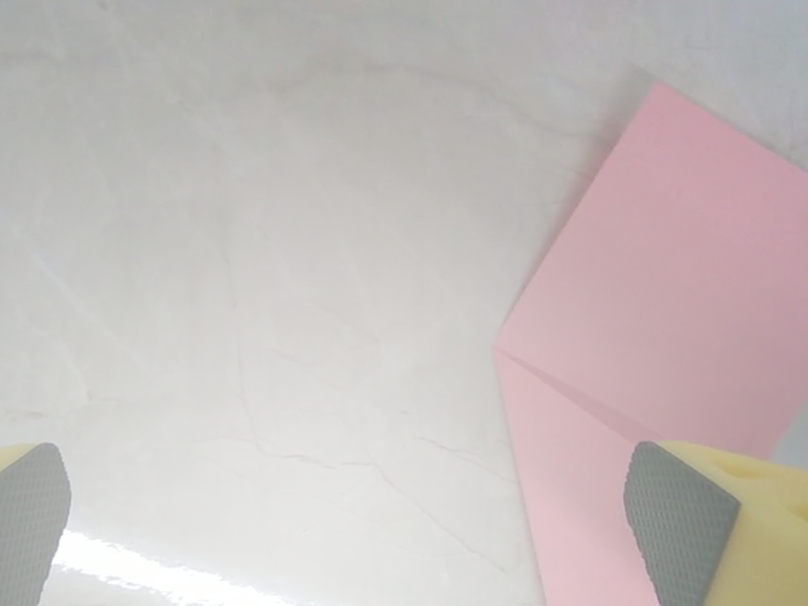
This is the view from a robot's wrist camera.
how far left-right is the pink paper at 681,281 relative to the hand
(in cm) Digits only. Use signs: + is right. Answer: 11.9
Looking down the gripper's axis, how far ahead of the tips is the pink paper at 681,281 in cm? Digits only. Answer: 10.8
